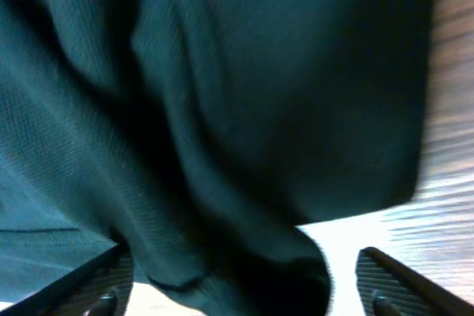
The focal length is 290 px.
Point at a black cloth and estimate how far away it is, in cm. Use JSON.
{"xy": [230, 132], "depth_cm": 8.8}
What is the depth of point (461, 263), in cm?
11.1
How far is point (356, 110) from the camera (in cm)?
8.1
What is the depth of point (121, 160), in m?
0.087
